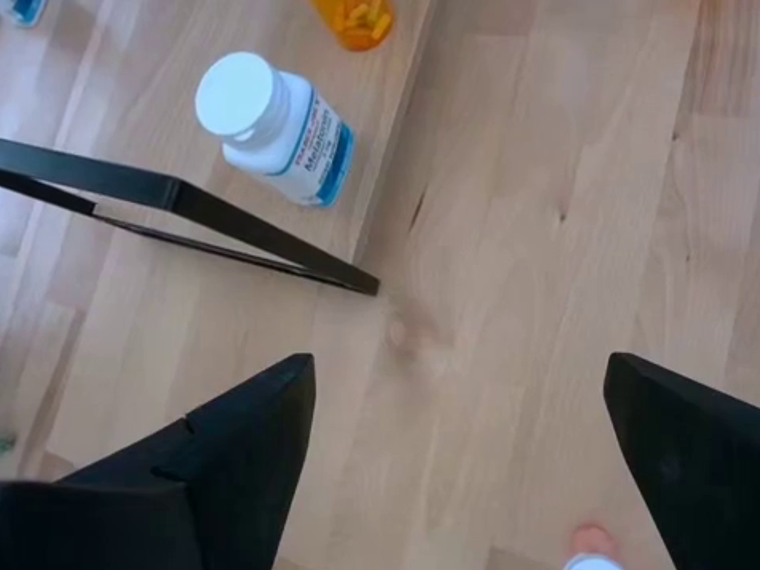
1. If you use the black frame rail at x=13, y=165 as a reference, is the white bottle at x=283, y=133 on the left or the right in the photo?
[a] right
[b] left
[a]
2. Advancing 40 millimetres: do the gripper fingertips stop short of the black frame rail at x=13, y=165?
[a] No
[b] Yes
[b]
